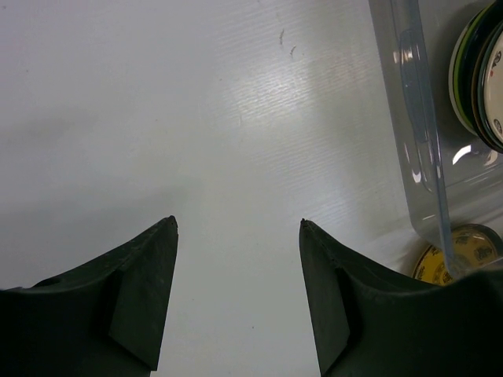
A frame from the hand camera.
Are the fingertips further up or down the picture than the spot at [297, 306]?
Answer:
up
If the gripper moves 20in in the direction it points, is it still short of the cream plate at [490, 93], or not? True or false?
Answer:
false
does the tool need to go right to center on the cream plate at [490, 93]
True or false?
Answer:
true
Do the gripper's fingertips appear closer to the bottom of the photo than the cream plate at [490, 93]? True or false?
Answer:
true
